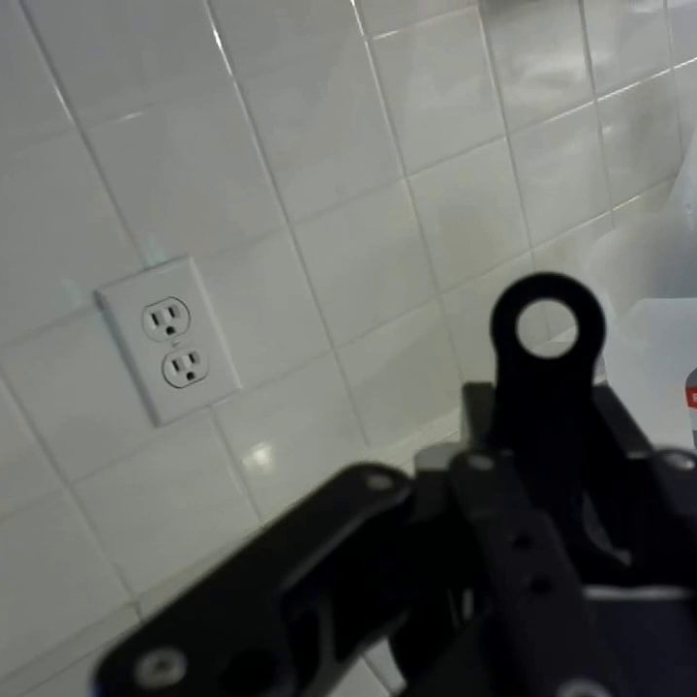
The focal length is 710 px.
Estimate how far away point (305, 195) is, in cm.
55.1
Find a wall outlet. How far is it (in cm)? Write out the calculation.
Pixel: (155, 303)
Edge pixels: (142, 272), (200, 408)
Span in the image = sqrt((200 - 142)^2 + (408 - 272)^2) = 148 px
Physical span: about 11.2 cm
Distance = focal length * physical span / span in the image = 710 * 11.2 / 148 = 53.7 cm
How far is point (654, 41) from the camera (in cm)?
71.0
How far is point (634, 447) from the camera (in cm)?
13.6
